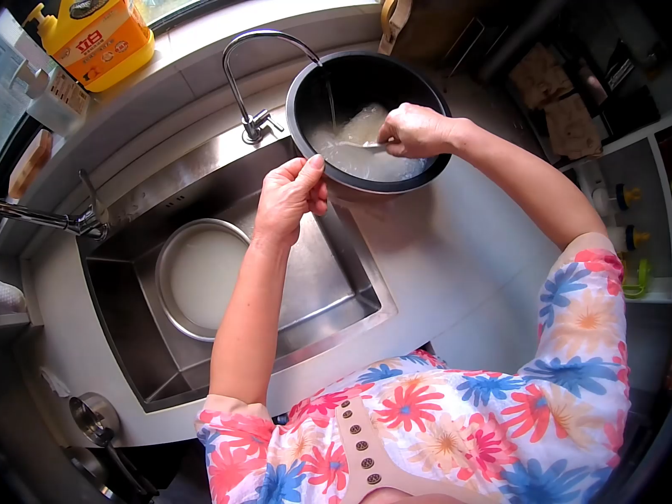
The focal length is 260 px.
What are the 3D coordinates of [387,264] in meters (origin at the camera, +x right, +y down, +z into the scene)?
(0.091, 0.023, 0.446)

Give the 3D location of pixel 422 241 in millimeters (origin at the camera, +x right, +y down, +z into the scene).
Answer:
(159, -18, 456)

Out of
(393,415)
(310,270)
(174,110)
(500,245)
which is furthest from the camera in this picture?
(310,270)

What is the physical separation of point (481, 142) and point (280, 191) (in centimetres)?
22.2

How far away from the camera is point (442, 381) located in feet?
0.74

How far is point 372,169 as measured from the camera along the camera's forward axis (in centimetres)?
38.6

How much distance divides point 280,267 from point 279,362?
0.22 metres

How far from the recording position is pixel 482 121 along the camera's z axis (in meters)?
0.50

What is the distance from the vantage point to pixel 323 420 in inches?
9.85

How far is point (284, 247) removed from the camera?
283 mm

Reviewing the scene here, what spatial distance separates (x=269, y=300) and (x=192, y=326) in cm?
36.6

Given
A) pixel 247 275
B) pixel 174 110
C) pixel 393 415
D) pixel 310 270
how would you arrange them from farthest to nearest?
pixel 310 270, pixel 174 110, pixel 247 275, pixel 393 415

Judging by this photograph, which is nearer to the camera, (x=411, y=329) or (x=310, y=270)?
(x=411, y=329)

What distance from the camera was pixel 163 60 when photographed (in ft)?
0.84

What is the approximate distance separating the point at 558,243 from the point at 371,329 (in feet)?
1.08

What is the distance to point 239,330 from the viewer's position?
0.26 metres

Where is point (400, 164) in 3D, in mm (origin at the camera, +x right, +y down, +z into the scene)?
(103, -137, 384)

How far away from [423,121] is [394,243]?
0.24 metres

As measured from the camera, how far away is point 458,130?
23.3 centimetres

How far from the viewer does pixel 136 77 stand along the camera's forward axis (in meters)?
0.26

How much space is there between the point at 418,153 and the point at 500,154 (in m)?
0.10

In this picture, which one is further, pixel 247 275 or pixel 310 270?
pixel 310 270

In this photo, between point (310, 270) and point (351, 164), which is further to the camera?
point (310, 270)
